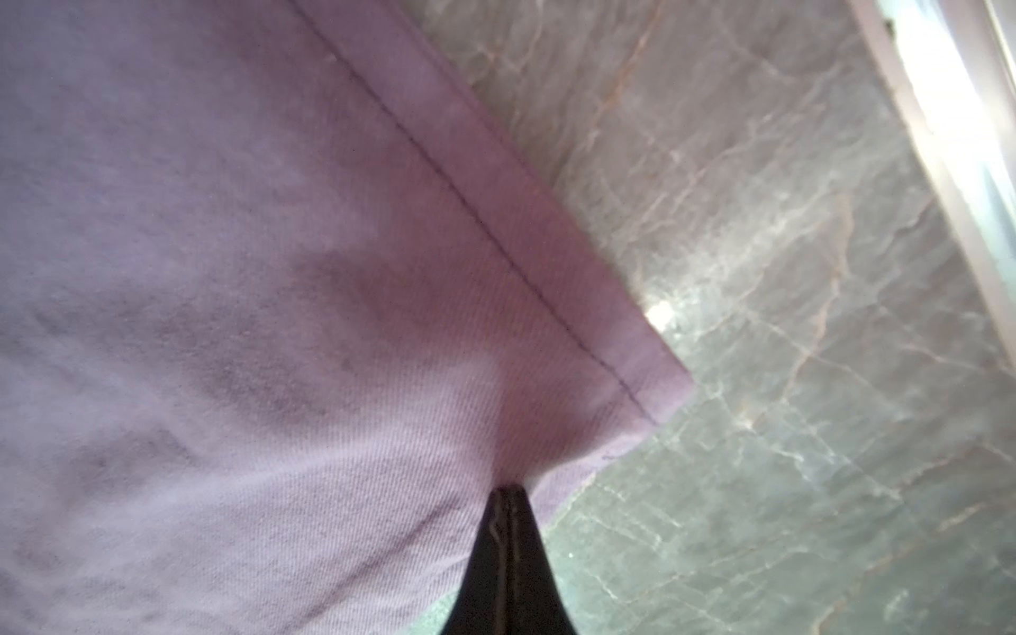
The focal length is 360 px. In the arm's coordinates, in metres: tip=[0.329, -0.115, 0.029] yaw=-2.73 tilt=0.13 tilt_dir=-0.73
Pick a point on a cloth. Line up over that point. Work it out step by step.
Cloth: at (220, 275)
Where the gripper would land: (500, 473)
Gap right in the image ~ -0.068 m
Gap up in the image ~ 0.057 m
Image right, in the arm's axes = (cos(yaw), sin(yaw)) = (cos(-2.73), sin(-2.73)) = (-0.916, -0.400)
Image up, in the arm's axes = (-sin(yaw), cos(yaw)) = (0.400, -0.916)
Move = gap right * image right + gap up * image up = -0.068 * (-0.916, -0.400) + 0.057 * (0.400, -0.916) = (0.085, -0.025) m
Target = tip + move = (0.329, -0.115) + (0.085, -0.025) = (0.414, -0.140) m
Distance to move = sqrt(0.085**2 + (-0.025)**2) = 0.089 m
Lined up before moving (within 0.02 m)? 0.089 >= 0.02, so no
